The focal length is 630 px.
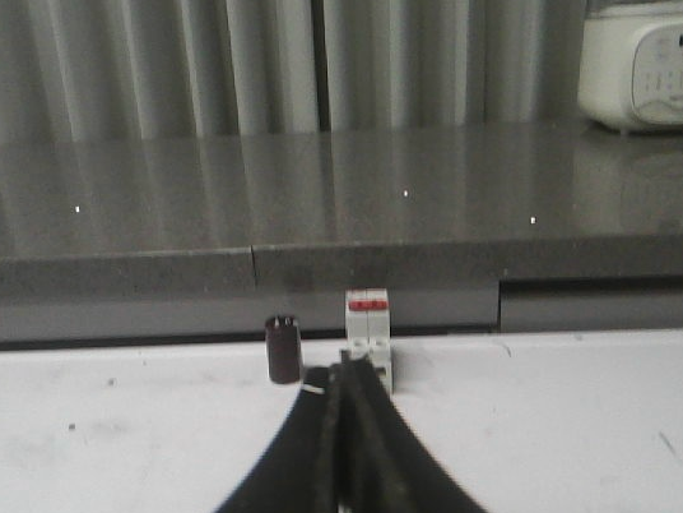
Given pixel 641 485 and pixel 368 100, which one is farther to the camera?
pixel 368 100

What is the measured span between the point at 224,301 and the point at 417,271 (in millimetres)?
185

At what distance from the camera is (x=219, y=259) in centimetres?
57.9

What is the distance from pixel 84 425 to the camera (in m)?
0.499

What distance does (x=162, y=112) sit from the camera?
47.48 inches

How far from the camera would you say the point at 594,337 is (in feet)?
1.904

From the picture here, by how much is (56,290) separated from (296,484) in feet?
1.918

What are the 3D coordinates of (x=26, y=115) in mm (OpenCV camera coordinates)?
(-629, -281, 1244)

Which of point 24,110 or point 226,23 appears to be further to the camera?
point 24,110

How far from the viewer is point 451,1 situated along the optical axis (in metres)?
1.134

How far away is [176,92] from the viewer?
3.987ft

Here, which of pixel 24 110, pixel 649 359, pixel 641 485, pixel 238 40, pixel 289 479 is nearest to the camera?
pixel 289 479

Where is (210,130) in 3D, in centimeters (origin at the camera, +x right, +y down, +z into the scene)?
(-25.3, -24.3, 120.7)

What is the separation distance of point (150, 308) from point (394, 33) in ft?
2.472

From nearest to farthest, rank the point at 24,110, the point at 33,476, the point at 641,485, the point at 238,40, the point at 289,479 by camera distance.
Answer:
the point at 289,479 < the point at 641,485 < the point at 33,476 < the point at 238,40 < the point at 24,110

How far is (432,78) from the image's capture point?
1197mm

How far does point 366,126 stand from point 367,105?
0.041 metres

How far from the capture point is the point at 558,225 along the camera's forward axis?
23.27 inches

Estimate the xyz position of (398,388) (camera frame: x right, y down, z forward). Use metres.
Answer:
(0.047, 0.108, 0.521)

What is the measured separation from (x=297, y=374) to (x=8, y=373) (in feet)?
0.904

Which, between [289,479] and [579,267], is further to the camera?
[579,267]

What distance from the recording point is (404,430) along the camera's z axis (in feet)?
0.290

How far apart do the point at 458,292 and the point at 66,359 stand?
0.379 m
